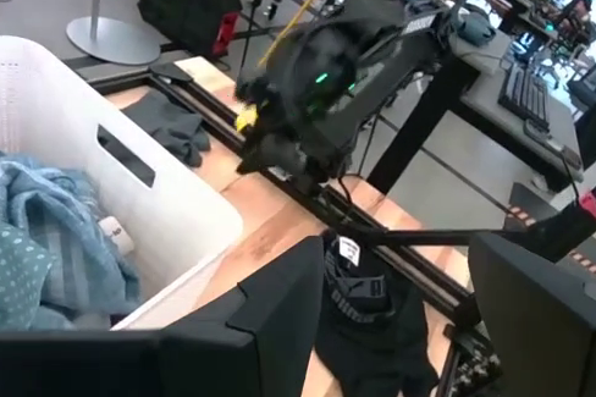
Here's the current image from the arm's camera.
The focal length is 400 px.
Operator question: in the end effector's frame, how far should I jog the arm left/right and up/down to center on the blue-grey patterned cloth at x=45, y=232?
left by 252 mm / down by 84 mm
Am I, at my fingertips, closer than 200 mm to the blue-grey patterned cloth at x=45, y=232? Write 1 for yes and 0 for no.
0
